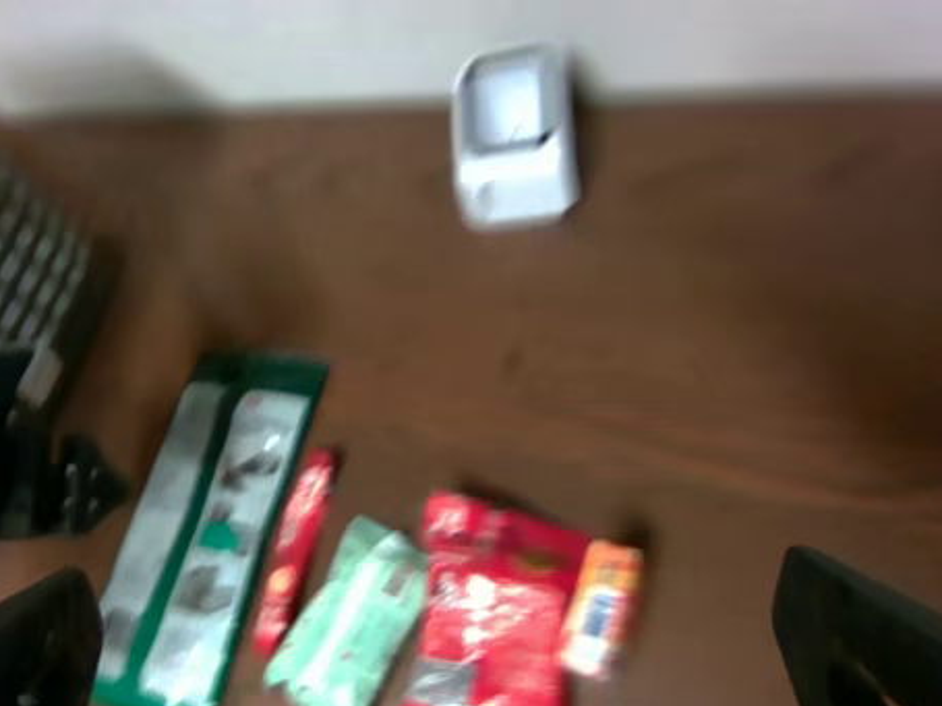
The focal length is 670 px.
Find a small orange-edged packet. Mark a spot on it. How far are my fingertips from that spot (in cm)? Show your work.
Where the fingertips would meet: at (421, 616), depth ≈ 9.5 cm
Small orange-edged packet: at (591, 640), depth ≈ 37.9 cm
Forward = object depth - fingertip depth = 37.9 - 9.5 = 28.4 cm
Right of the fingertips ≈ 9.5 cm
Down from the fingertips ≈ 11.8 cm
Distance = √(forward² + right² + down²) = √(28.4² + 9.5² + 11.8²) = 32.2 cm
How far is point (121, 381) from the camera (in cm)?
65.8
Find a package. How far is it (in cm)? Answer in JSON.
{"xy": [330, 665], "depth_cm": 45.1}
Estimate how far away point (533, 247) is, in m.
0.56
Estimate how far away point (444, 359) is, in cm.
54.7
